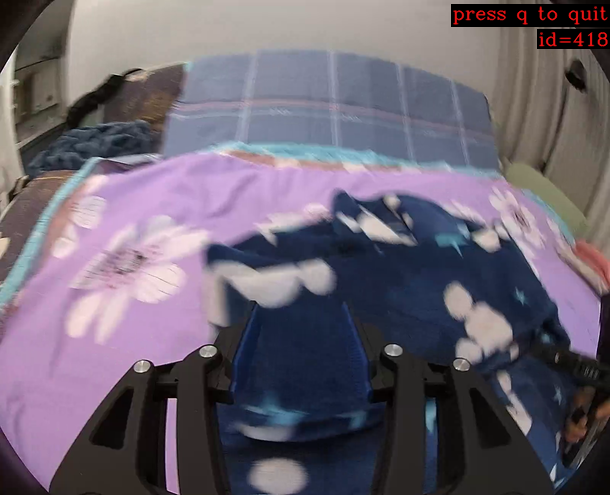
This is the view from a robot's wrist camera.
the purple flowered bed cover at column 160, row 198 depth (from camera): 40.3cm
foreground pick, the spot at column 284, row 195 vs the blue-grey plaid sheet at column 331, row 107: The spot at column 284, row 195
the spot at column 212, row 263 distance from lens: 20.5cm
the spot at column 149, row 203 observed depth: 38.8cm
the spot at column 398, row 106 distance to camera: 76.6cm
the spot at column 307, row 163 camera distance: 64.2cm
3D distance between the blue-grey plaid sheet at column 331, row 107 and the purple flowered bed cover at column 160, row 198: 64.5cm
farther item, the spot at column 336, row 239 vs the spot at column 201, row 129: The spot at column 201, row 129
